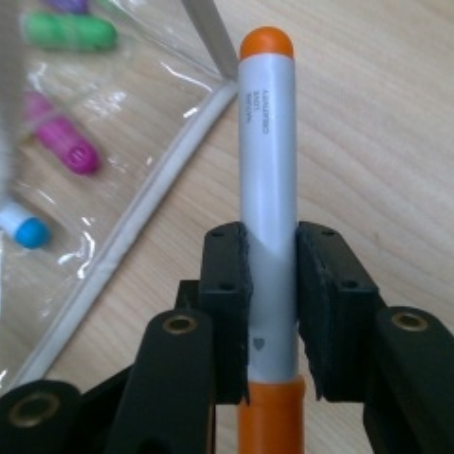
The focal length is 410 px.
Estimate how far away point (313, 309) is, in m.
0.088
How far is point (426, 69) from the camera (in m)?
0.201
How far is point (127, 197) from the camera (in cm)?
20.2
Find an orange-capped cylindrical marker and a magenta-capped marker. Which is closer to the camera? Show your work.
Orange-capped cylindrical marker: pixel (271, 420), depth ≈ 9.6 cm
Magenta-capped marker: pixel (59, 137), depth ≈ 19.5 cm
Depths: 9.6 < 19.5
Answer: orange-capped cylindrical marker
